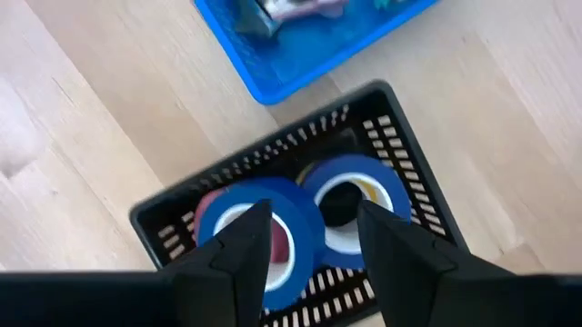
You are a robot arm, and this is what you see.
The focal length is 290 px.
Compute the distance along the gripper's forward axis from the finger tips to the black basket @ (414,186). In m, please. 0.057 m.
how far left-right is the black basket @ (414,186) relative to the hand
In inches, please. Right 2.4 in.
